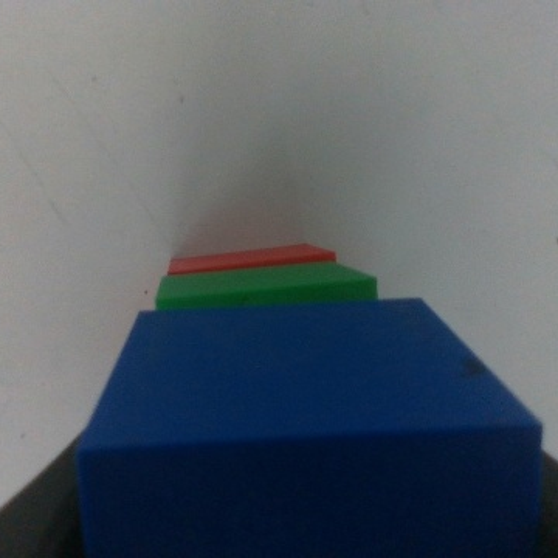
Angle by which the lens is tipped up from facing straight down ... 8°
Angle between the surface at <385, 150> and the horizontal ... 0°
